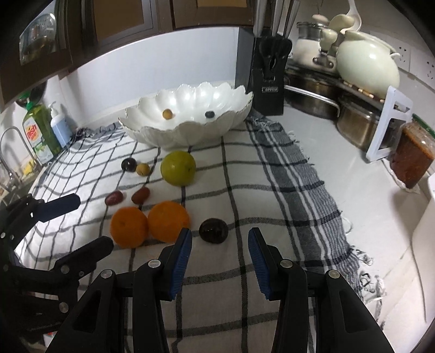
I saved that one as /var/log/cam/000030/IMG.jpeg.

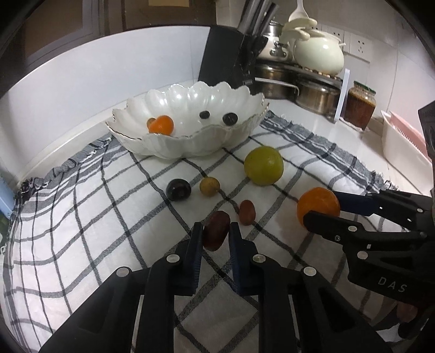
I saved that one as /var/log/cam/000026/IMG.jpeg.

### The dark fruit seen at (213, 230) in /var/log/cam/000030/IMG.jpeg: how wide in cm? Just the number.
3.0

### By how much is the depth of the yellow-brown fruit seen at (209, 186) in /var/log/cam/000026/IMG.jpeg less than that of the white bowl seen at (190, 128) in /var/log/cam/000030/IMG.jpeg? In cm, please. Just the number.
3.4

